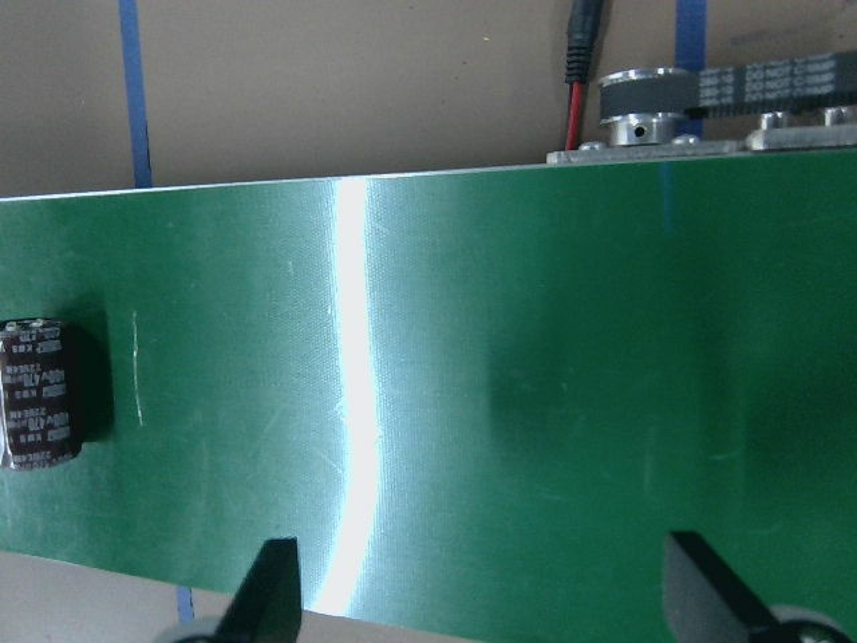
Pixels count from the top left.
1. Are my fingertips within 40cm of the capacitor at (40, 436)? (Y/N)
Y.
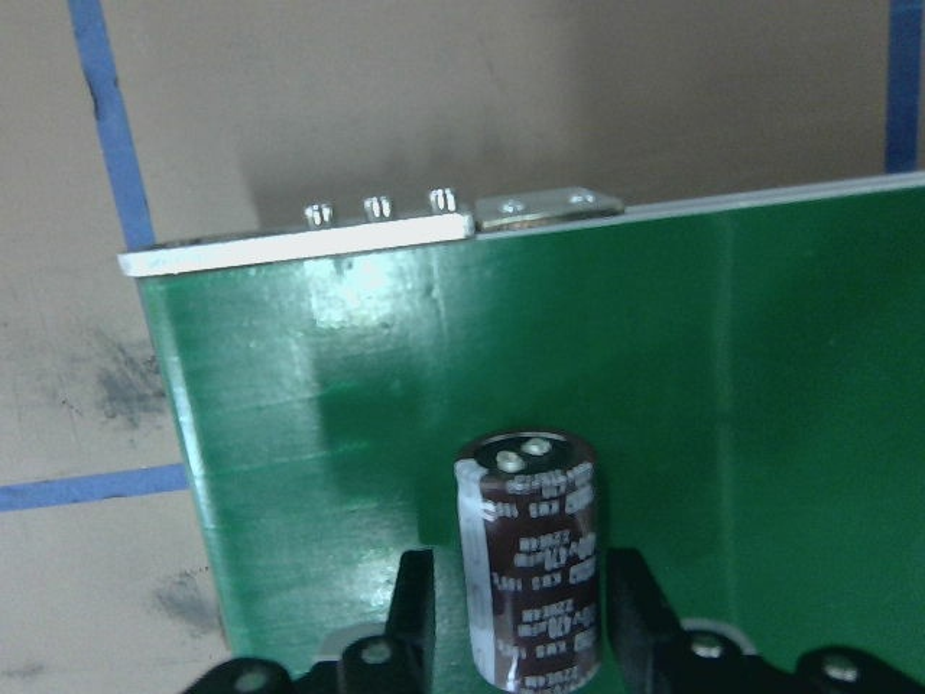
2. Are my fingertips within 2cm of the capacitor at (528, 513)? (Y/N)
N.
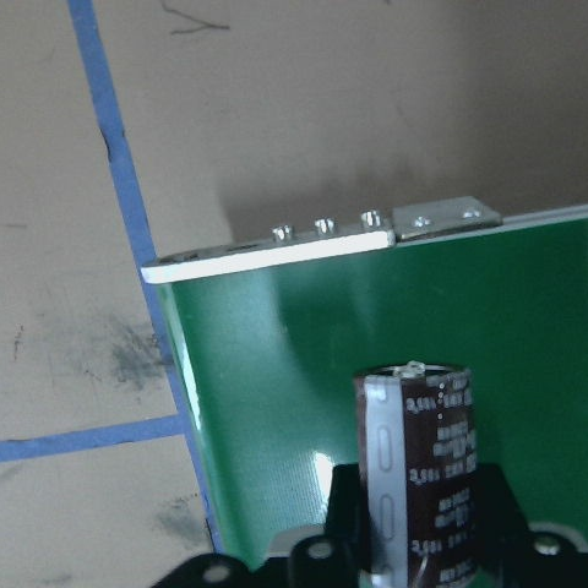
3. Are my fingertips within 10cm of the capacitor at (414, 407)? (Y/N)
Y.
